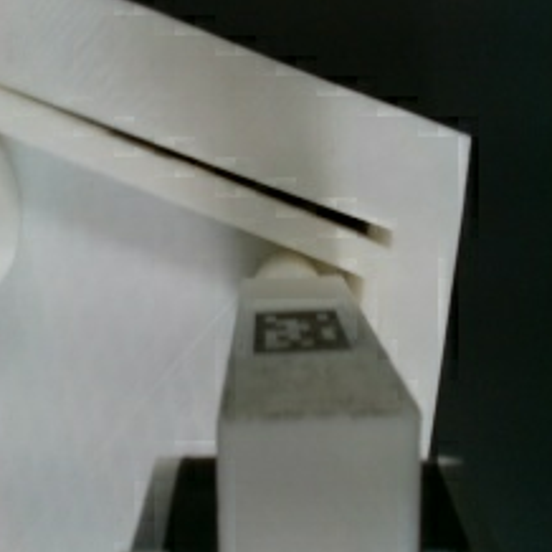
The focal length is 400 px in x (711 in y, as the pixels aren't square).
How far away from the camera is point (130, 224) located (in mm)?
143

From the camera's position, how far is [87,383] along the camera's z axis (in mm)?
147

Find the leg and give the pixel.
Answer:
[310, 401]

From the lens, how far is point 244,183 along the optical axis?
0.122 m

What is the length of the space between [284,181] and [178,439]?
0.070 m

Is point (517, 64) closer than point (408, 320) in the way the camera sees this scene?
No

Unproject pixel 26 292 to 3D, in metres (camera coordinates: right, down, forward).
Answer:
(-0.089, 0.003, 0.144)

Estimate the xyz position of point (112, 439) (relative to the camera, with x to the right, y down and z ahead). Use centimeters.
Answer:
(-6.0, 3.4, 14.9)

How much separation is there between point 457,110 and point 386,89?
0.086ft

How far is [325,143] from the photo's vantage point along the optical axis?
4.68 inches

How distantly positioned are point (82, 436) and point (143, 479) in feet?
0.078

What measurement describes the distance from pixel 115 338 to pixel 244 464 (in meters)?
0.100

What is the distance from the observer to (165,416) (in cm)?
14.9

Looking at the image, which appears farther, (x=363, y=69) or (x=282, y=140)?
(x=363, y=69)

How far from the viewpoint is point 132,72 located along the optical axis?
116mm

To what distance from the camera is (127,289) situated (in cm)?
14.5

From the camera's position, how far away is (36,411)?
14.8 centimetres

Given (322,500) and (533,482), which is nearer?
(322,500)
